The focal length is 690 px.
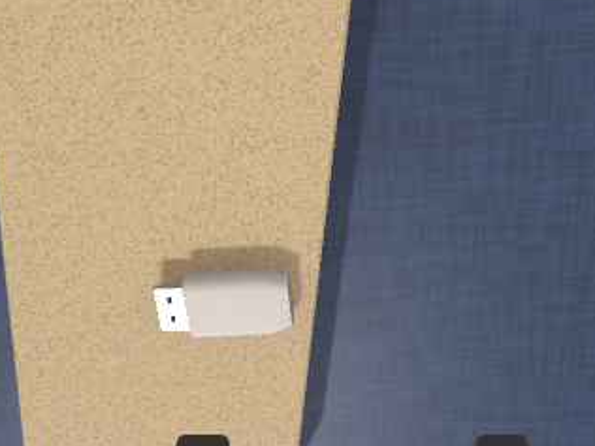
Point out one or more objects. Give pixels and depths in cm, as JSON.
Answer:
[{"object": "plug", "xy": [226, 303], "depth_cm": 19.7}, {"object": "box", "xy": [159, 177], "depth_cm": 19.4}]

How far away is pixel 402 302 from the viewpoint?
24.1 cm

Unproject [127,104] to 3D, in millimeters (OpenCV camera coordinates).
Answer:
(-44, -31, 187)

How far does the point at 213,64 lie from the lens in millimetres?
181

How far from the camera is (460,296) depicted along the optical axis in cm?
23.8

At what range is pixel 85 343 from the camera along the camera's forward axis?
21.7 cm

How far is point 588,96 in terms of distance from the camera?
8.22 inches

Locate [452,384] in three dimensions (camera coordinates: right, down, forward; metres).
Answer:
(0.058, 0.061, 0.252)

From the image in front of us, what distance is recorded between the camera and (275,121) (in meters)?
0.186

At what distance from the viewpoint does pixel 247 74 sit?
18.2 centimetres

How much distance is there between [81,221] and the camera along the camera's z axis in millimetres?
201

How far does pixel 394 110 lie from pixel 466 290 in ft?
0.226
